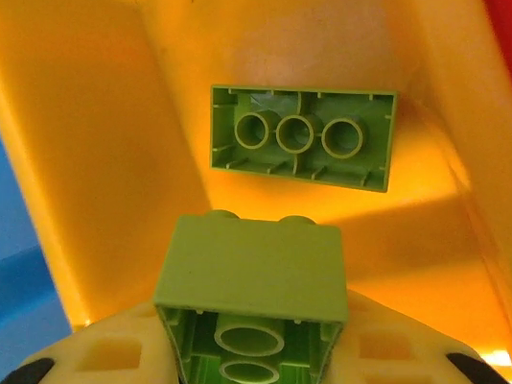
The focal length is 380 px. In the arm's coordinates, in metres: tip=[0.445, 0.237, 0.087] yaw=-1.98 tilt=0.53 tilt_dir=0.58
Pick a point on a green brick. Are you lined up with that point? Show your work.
Green brick: pixel (250, 276)
Spot straight below the gripper: (248, 312)
Offset right in the picture ≈ 0.013 m
Offset up in the picture ≈ 0.023 m
Picture right, in the arm's axes = (cos(yaw), sin(yaw)) = (cos(-1.98), sin(-1.98)) = (-0.398, -0.917)
Picture up, in the arm's axes = (-sin(yaw), cos(yaw)) = (0.917, -0.398)
Move = offset right × picture right + offset up × picture up = 0.013 × (-0.398, -0.917) + 0.023 × (0.917, -0.398) = (0.016, -0.021) m
Target = tip + move = (0.445, 0.237) + (0.016, -0.021) = (0.461, 0.216) m
Length of the move = √(0.016² + (-0.021)²) = 0.026 m
Lined up (within 0.02 m)? 0.026 ≥ 0.02, so no
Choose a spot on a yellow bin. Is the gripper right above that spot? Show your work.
Yellow bin: pixel (97, 160)
Spot straight below the gripper: (248, 312)
Offset right in the picture ≈ -0.055 m
Offset up in the picture ≈ 0.035 m
Picture right, in the arm's axes = (cos(yaw), sin(yaw)) = (cos(-1.98), sin(-1.98)) = (-0.398, -0.917)
Picture up, in the arm's axes = (-sin(yaw), cos(yaw)) = (0.917, -0.398)
Move = offset right × picture right + offset up × picture up = -0.055 × (-0.398, -0.917) + 0.035 × (0.917, -0.398) = (0.054, 0.037) m
Target = tip + move = (0.445, 0.237) + (0.054, 0.037) = (0.499, 0.274) m
Length of the move = √(0.054² + 0.037²) = 0.065 m
Lined up (within 0.02 m)? 0.065 ≥ 0.02, so no
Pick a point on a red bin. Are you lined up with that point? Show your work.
Red bin: pixel (509, 26)
Spot straight below the gripper: (248, 312)
Offset right in the picture ≈ 0.059 m
Offset up in the picture ≈ 0.075 m
Picture right, in the arm's axes = (cos(yaw), sin(yaw)) = (cos(-1.98), sin(-1.98)) = (-0.398, -0.917)
Picture up, in the arm's axes = (-sin(yaw), cos(yaw)) = (0.917, -0.398)
Move = offset right × picture right + offset up × picture up = 0.059 × (-0.398, -0.917) + 0.075 × (0.917, -0.398) = (0.045, -0.084) m
Target = tip + move = (0.445, 0.237) + (0.045, -0.084) = (0.490, 0.153) m
Length of the move = √(0.045² + (-0.084)²) = 0.095 m
Lined up (within 0.02 m)? 0.095 ≥ 0.02, so no
